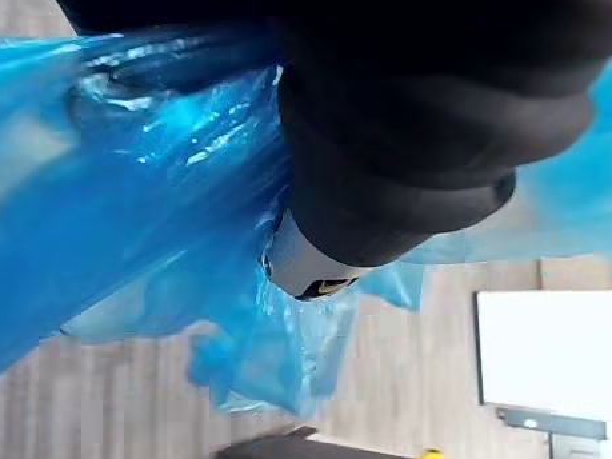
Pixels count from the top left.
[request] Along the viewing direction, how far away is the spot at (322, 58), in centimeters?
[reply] 6.2 cm
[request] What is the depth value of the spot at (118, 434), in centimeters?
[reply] 80.3 cm
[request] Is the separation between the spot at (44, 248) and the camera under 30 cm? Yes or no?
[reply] yes
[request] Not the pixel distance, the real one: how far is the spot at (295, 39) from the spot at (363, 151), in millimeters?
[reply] 21 mm
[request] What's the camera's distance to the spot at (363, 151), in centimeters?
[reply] 6.7 cm
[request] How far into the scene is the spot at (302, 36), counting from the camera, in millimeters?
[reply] 62 mm
